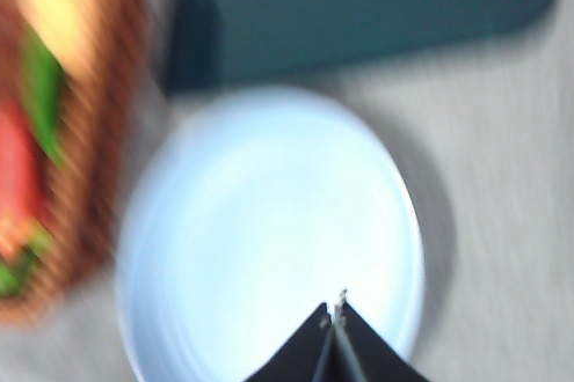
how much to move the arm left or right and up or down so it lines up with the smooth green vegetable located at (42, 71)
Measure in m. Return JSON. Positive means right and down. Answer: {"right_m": -0.215, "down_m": -0.031}
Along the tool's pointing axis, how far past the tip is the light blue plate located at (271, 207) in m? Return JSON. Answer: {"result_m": 0.189}
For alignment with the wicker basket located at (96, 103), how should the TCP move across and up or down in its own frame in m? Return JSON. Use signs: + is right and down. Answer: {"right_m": -0.155, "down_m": -0.016}
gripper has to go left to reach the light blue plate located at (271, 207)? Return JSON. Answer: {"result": true}
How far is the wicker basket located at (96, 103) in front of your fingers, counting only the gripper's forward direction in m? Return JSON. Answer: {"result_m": 0.243}
